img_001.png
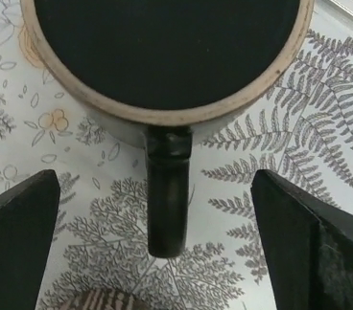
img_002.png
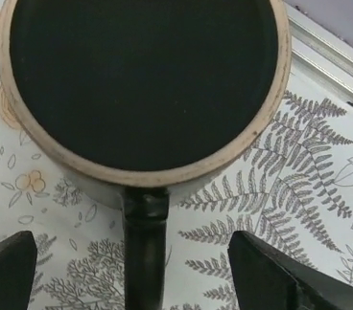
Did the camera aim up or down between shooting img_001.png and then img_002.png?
Up
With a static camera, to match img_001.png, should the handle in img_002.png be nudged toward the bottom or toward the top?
Toward the top
